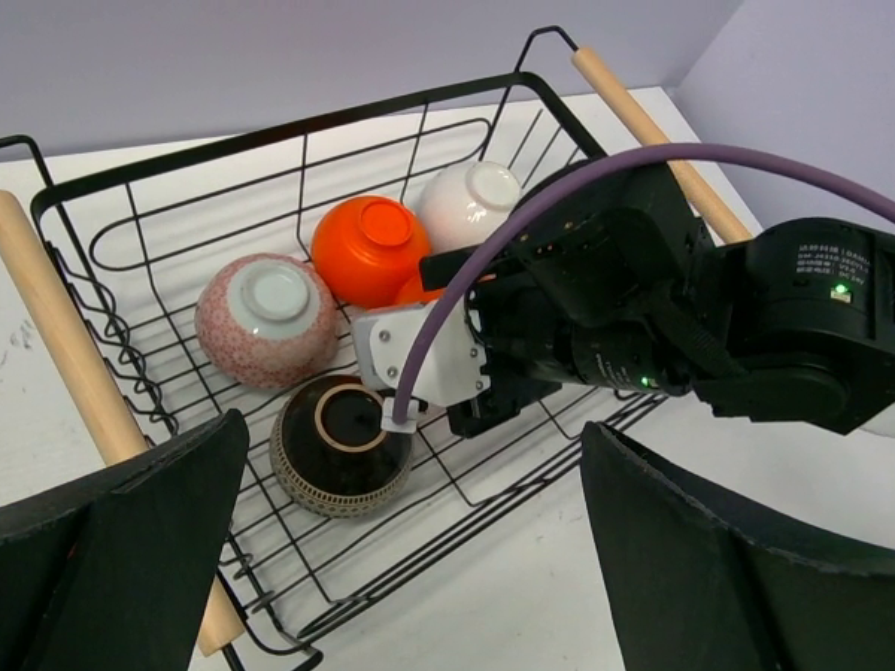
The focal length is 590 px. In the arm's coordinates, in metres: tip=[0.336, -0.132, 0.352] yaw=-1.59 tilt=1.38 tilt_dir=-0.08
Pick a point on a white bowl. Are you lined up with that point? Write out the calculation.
White bowl: at (470, 199)
Where the gripper would land, going straight down: (296, 586)
Gap right in the picture ≈ 0.109 m
Gap up in the picture ≈ 0.330 m
Picture right, in the arm's axes = (cos(yaw), sin(yaw)) = (cos(-1.59), sin(-1.59)) = (-0.019, -1.000)
Picture up, in the arm's axes = (-sin(yaw), cos(yaw)) = (1.000, -0.019)
Move = gap right × picture right + gap up × picture up = 0.109 × (-0.019, -1.000) + 0.330 × (1.000, -0.019) = (0.328, -0.115) m
New position = tip + move = (0.336, -0.132) + (0.328, -0.115) = (0.664, -0.247) m
Length of the move = √(0.328² + (-0.115)²) = 0.348 m
Lined up (within 0.02 m)? 0.348 ≥ 0.02, so no
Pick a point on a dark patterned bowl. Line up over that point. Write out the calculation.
Dark patterned bowl: at (340, 445)
Where the gripper would land, going straight down: (296, 586)
Gap right in the picture ≈ 0.012 m
Gap up in the picture ≈ 0.083 m
Picture right, in the arm's axes = (cos(yaw), sin(yaw)) = (cos(-1.59), sin(-1.59)) = (-0.019, -1.000)
Picture up, in the arm's axes = (-sin(yaw), cos(yaw)) = (1.000, -0.019)
Move = gap right × picture right + gap up × picture up = 0.012 × (-0.019, -1.000) + 0.083 × (1.000, -0.019) = (0.083, -0.014) m
New position = tip + move = (0.336, -0.132) + (0.083, -0.014) = (0.419, -0.146) m
Length of the move = √(0.083² + (-0.014)²) = 0.084 m
Lined up to begin with (within 0.02 m)? 0.084 ≥ 0.02, so no
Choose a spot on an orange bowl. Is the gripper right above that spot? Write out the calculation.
Orange bowl: at (367, 246)
Where the gripper would land, going straight down: (296, 586)
Gap right in the picture ≈ 0.020 m
Gap up in the picture ≈ 0.262 m
Picture right, in the arm's axes = (cos(yaw), sin(yaw)) = (cos(-1.59), sin(-1.59)) = (-0.019, -1.000)
Picture up, in the arm's axes = (-sin(yaw), cos(yaw)) = (1.000, -0.019)
Move = gap right × picture right + gap up × picture up = 0.020 × (-0.019, -1.000) + 0.262 × (1.000, -0.019) = (0.262, -0.025) m
New position = tip + move = (0.336, -0.132) + (0.262, -0.025) = (0.598, -0.157) m
Length of the move = √(0.262² + (-0.025)²) = 0.263 m
Lined up (within 0.02 m)? 0.263 ≥ 0.02, so no
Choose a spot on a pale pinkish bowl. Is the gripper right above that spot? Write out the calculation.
Pale pinkish bowl: at (266, 318)
Where the gripper would land, going straight down: (296, 586)
Gap right in the picture ≈ -0.050 m
Gap up in the picture ≈ 0.177 m
Picture right, in the arm's axes = (cos(yaw), sin(yaw)) = (cos(-1.59), sin(-1.59)) = (-0.019, -1.000)
Picture up, in the arm's axes = (-sin(yaw), cos(yaw)) = (1.000, -0.019)
Move = gap right × picture right + gap up × picture up = -0.050 × (-0.019, -1.000) + 0.177 × (1.000, -0.019) = (0.178, 0.047) m
New position = tip + move = (0.336, -0.132) + (0.178, 0.047) = (0.514, -0.085) m
Length of the move = √(0.178² + 0.047²) = 0.184 m
Lined up (within 0.02 m)? 0.184 ≥ 0.02, so no
